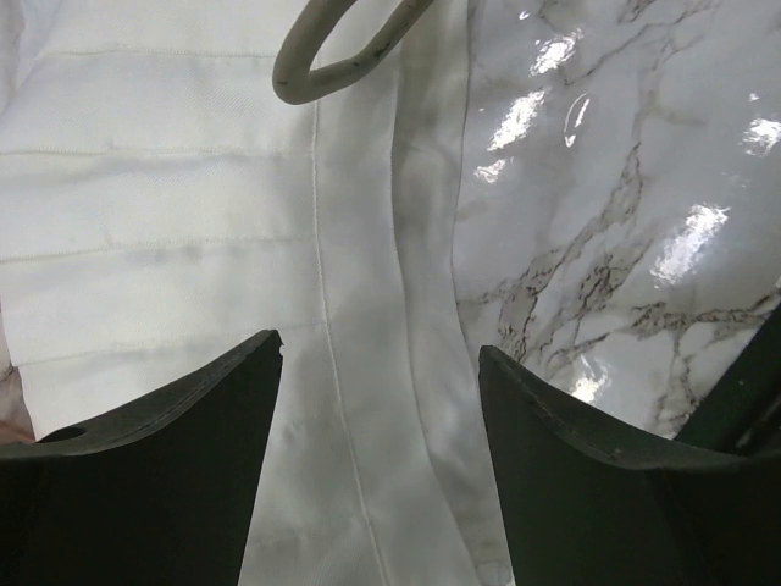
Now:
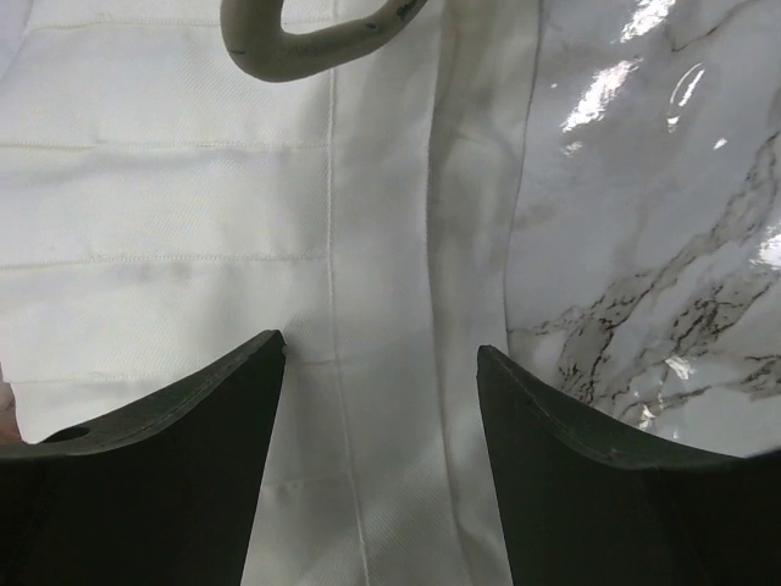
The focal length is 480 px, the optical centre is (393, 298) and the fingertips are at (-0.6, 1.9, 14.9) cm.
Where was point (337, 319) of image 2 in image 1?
[326, 288]
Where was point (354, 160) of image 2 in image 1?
[334, 163]
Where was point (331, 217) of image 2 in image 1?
[317, 208]
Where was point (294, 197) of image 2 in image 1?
[287, 191]
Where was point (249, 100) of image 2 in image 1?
[248, 115]
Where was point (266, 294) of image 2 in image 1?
[265, 269]
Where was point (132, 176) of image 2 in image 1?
[145, 176]
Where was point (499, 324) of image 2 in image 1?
[450, 297]
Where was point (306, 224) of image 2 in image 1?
[297, 212]
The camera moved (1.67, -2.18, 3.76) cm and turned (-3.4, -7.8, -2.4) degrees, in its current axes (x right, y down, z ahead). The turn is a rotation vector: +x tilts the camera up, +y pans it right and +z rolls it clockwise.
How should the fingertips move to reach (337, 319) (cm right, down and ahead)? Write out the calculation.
Match in image 1: (326, 288)
Lens distortion: small
Without the rotation = (326, 288) rotated by (3.4, 7.8, 2.4) degrees = (393, 258)
Parallax in y = 258 − 319 = -61 px
Pixels from centre = 258 − 298 = -40 px
Depth = (focal length × move down − pixels from centre × move ahead) / parallax = (480 × (-2.18) − (-40) × 3.76) / (-61) = (-1046.4 − (-150.4)) / (-61) = -896 / (-61) = 14.7 cm
Right of the camera = (x − centre x) × depth / focal length = (337 − 393) × 14.7 / 480 = -1.7 cm
Down from the camera = (y − centre y) × depth / focal length = (319 − 298) × 14.7 / 480 = 0.6 cm
Offset = (right, down, depth) − fingertips = (-1.7, 0.6, 14.7) − (-0.6, 1.9, 14.9) = (-1.1, -1.3, -0.2) cm
Is that point where the fingertips would close? maybe
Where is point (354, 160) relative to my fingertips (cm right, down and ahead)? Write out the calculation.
Match in image 1: (334, 163)
Lens distortion: small
Without the rotation = (334, 163) rotated by (3.4, 7.8, 2.4) degrees = (406, 132)
Parallax in x = 406 − 354 = 52 px
Pixels from centre = 406 − 393 = 13 px
Depth = (focal length × move right − pixels from centre × move ahead) / parallax = (480 × 1.67 − 13 × 3.76) / 52 = (801.6 − 48.88) / 52 = 752.72 / 52 = 14.5 cm
Right of the camera = (x − centre x) × depth / focal length = (354 − 393) × 14.5 / 480 = -1.2 cm
Down from the camera = (y − centre y) × depth / focal length = (160 − 298) × 14.5 / 480 = -4.2 cm
Offset = (right, down, depth) − fingertips = (-1.2, -4.2, 14.5) − (-0.6, 1.9, 14.9) = (-0.6, -6.1, -0.4) cm
Is that point where the fingertips would close? no
